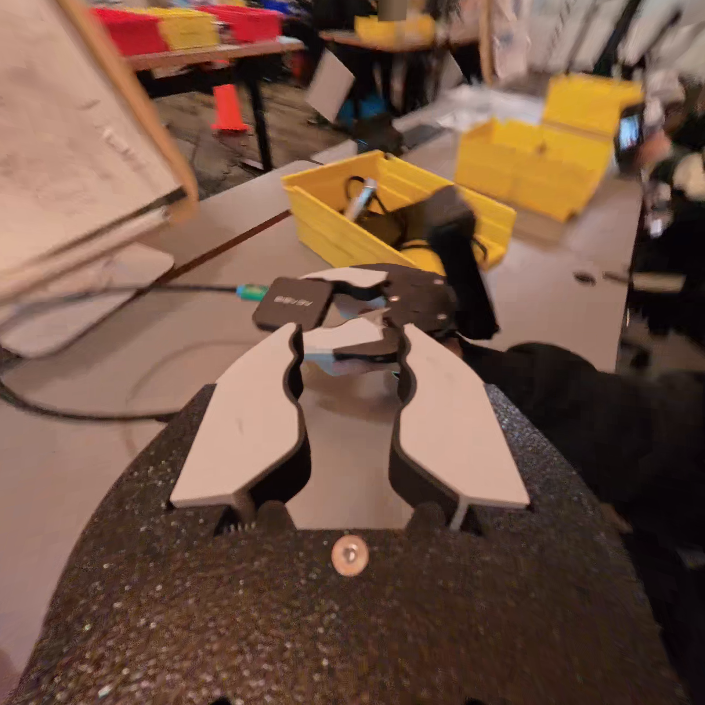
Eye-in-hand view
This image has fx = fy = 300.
camera depth of the point at <146, 1>: 362.9 cm
the point at <696, 296> z-depth: 76.4 cm
closer to viewer the point at <481, 476> vs the point at <198, 137>: the point at <481, 476>
the point at <604, 63> vs the point at <145, 409> closest: the point at <145, 409>
distance from camera to the point at <559, 178>: 58.7 cm
distance between the point at <559, 178> and the point at <146, 1>: 579.2 cm
estimated 3D distance, the point at <145, 409> to the point at <604, 63>: 313.0 cm
